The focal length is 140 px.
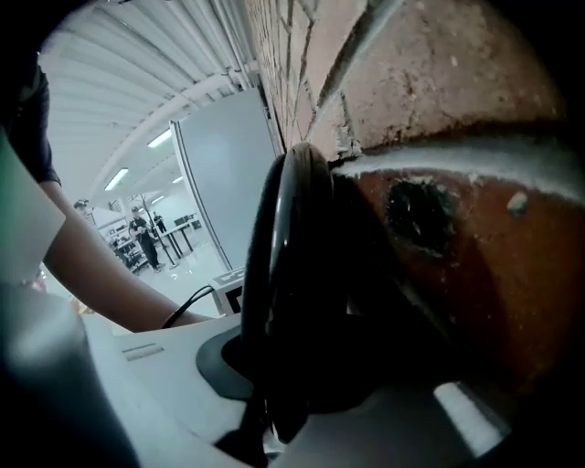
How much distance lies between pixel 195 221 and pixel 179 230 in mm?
656

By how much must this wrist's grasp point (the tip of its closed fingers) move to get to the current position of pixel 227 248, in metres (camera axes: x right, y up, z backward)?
(-0.426, -0.006, -0.731)

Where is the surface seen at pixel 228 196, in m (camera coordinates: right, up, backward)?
(-0.368, 0.238, -0.719)

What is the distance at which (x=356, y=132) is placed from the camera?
6.5cm

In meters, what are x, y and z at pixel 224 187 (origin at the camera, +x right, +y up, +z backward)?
(-0.390, 0.286, -0.697)

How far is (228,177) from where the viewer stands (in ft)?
2.224

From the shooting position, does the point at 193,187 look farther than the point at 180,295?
No

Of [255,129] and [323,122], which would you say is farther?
[255,129]

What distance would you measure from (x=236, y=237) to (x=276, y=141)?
59.7cm

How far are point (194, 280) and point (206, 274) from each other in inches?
9.16

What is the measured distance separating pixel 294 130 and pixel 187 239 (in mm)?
4426

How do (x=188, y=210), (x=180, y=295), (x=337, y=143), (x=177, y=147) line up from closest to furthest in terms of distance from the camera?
(x=337, y=143)
(x=177, y=147)
(x=180, y=295)
(x=188, y=210)

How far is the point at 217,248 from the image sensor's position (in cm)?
82.8

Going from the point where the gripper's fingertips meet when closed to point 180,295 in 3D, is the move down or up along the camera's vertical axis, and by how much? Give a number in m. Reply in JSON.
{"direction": "down", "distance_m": 0.790}

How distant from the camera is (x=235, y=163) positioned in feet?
2.138

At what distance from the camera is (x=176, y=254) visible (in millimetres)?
2995

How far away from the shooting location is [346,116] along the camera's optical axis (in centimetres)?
6.6

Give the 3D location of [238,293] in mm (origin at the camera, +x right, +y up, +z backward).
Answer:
(-56, -55, -128)

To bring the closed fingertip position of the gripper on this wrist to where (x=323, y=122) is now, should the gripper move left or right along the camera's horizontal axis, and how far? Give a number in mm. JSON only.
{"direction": "right", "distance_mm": 34}

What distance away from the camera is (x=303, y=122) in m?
0.166

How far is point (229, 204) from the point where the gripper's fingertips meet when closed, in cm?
76.7

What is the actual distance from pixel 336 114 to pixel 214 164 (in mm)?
802

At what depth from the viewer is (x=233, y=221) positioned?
30.53 inches

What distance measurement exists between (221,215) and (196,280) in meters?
1.867

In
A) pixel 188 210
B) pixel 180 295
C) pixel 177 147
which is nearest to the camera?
pixel 177 147

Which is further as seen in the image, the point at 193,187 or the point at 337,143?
the point at 193,187

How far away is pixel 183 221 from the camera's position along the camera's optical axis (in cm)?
359.4
